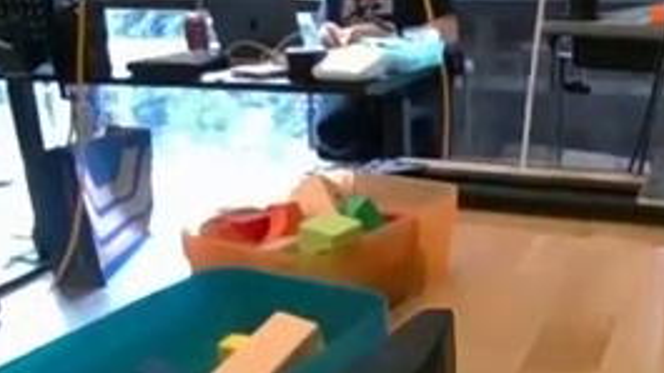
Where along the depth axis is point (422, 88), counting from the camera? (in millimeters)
2528 mm

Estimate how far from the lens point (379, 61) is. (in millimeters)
2190 mm

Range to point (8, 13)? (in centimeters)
244.0 cm

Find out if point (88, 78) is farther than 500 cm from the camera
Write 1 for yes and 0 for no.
0

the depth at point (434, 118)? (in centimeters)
262.1 cm

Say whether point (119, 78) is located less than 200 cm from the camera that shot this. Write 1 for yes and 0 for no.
0

